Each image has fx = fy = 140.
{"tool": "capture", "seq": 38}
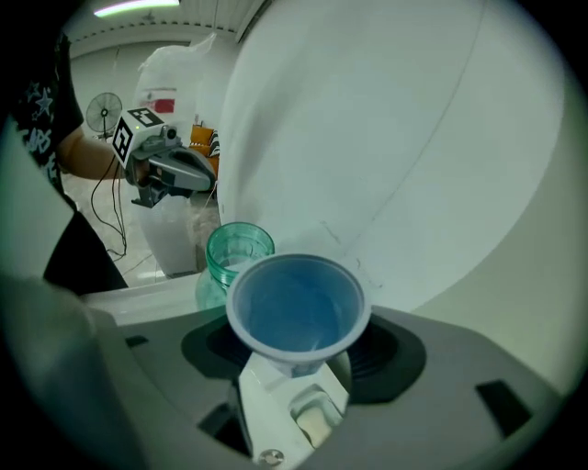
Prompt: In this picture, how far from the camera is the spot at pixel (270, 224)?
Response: 13.3 inches

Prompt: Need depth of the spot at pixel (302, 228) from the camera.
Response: 9.2 inches

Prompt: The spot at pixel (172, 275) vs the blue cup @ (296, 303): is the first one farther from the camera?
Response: yes

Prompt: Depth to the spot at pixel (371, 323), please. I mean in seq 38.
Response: 2.3 inches

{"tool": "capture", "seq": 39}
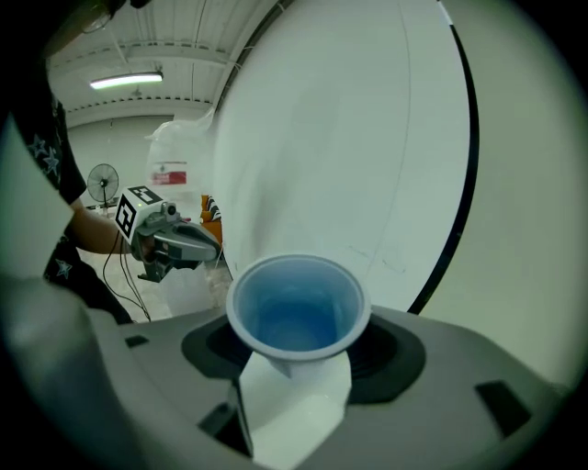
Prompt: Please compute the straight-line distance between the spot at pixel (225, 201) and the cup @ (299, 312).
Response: 57.7 inches

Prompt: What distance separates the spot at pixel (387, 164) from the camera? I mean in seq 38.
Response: 4.5 inches

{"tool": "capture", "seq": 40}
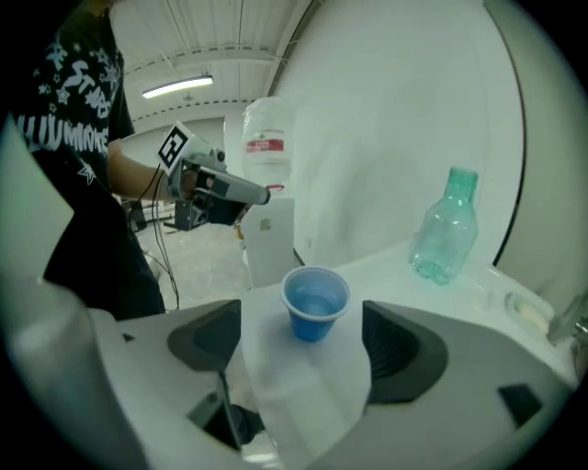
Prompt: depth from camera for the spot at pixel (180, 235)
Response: 77.8 inches

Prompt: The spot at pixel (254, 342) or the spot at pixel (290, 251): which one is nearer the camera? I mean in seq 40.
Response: the spot at pixel (254, 342)

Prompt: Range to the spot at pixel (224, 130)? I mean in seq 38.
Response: 40.5 inches

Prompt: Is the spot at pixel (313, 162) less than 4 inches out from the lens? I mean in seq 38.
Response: no

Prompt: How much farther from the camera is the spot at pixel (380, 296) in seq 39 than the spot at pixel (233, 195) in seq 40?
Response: 1.7 inches

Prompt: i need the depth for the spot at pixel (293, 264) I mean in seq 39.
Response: 3.7 inches

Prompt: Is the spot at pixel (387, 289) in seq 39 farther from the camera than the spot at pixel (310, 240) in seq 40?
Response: no

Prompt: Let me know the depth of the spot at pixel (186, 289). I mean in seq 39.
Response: 25.1 inches

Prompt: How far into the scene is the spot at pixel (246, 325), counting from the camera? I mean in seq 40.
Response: 6.2 inches

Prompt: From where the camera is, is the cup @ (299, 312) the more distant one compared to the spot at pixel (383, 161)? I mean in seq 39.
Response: no

